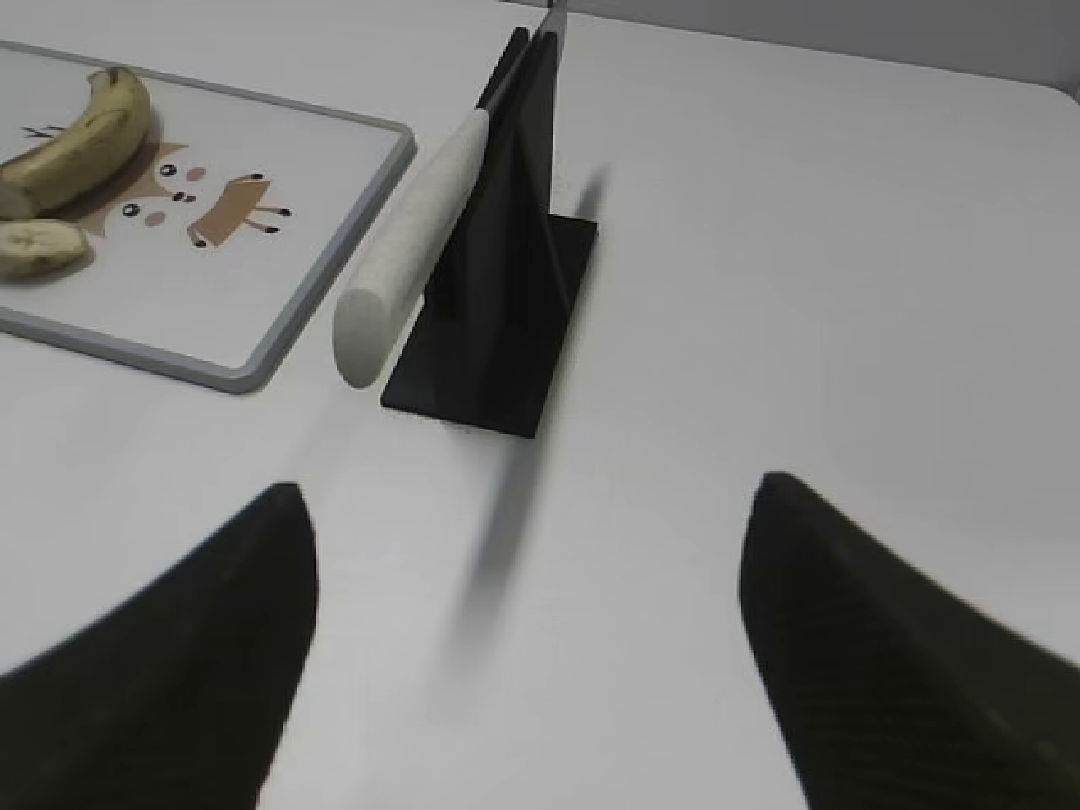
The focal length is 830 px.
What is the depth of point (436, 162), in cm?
30.8
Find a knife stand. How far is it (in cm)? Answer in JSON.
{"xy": [498, 286], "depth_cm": 39.2}
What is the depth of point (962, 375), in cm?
43.4
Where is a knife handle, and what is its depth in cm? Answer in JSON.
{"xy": [405, 252], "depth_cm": 27.0}
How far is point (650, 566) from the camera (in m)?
0.364
